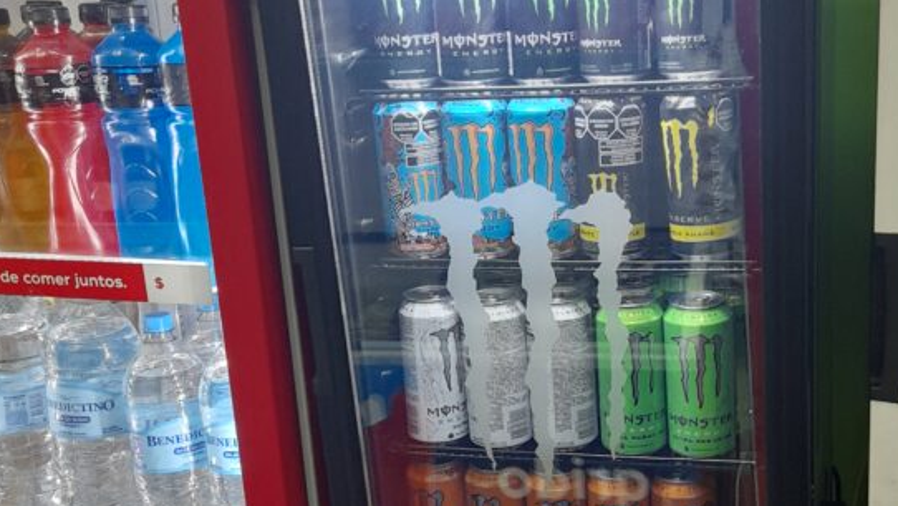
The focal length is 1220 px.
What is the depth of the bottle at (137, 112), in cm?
134.7
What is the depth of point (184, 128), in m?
1.247
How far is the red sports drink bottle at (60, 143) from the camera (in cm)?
133.4
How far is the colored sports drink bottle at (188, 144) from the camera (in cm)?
129.0
